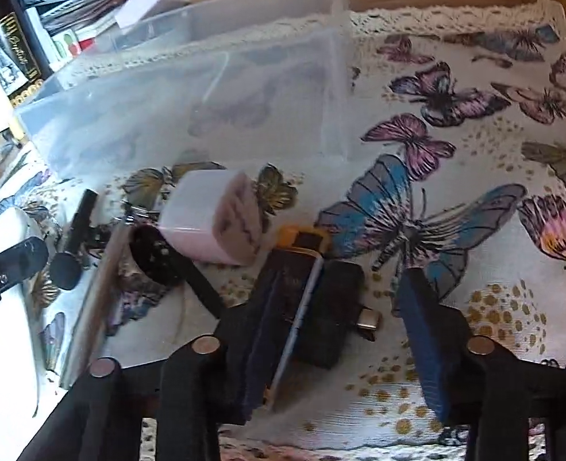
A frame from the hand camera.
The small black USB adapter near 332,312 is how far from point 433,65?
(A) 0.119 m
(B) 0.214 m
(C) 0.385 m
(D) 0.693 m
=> (B) 0.214 m
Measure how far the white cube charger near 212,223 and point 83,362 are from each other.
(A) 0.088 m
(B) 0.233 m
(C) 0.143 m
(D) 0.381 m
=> (A) 0.088 m
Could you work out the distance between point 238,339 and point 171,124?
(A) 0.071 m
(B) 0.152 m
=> (B) 0.152 m
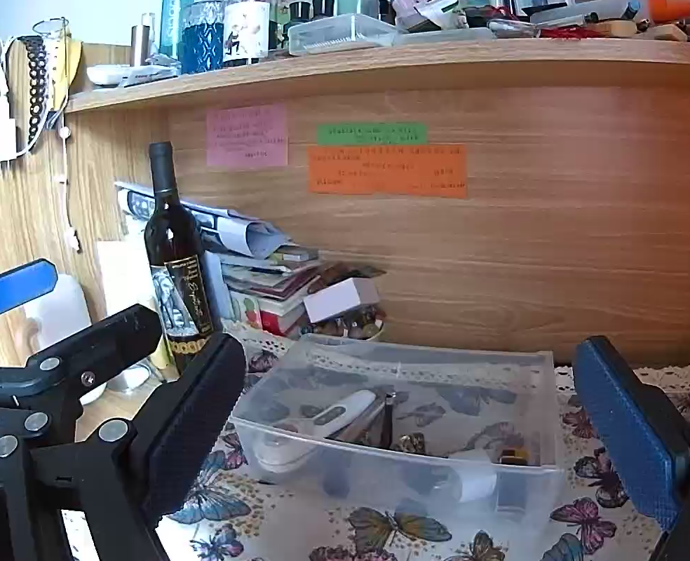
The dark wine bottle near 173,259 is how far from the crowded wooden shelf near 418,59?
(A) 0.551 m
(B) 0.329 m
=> (B) 0.329 m
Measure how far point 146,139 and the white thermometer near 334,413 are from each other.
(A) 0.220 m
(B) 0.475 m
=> (B) 0.475 m
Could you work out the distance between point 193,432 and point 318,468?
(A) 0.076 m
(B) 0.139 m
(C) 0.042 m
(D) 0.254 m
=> (D) 0.254 m
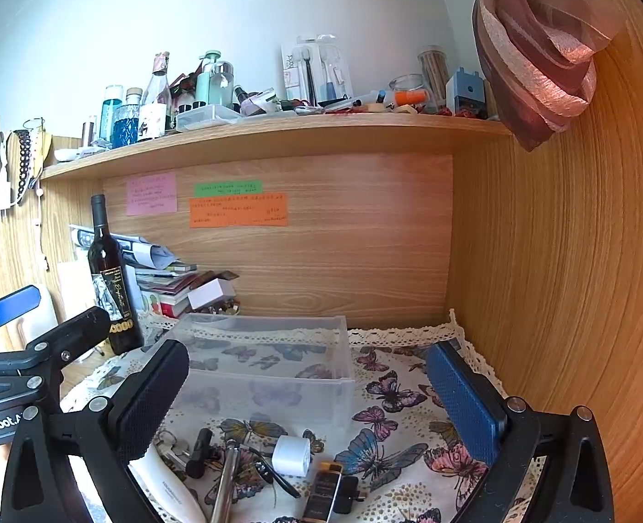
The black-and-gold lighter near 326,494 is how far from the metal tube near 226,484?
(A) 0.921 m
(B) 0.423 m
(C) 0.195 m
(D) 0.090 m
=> (D) 0.090 m
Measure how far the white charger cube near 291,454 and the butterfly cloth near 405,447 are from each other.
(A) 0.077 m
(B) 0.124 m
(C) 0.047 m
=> (B) 0.124 m
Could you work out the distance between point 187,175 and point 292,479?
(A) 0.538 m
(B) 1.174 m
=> (A) 0.538 m
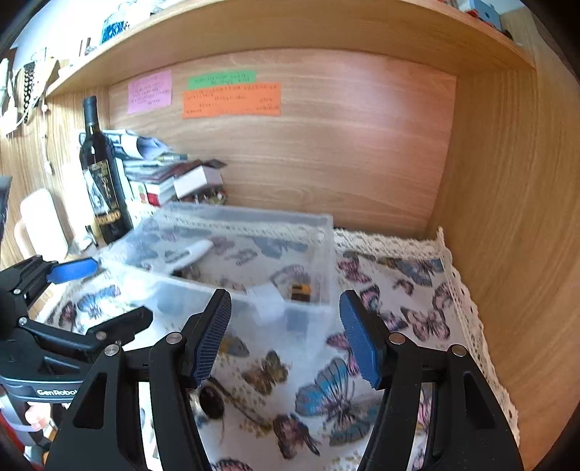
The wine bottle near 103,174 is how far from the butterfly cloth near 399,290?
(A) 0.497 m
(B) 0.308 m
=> (A) 0.497 m
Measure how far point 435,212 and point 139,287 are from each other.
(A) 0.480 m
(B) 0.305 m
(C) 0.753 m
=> (A) 0.480 m
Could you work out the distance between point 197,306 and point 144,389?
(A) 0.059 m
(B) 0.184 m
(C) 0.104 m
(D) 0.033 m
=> (C) 0.104 m
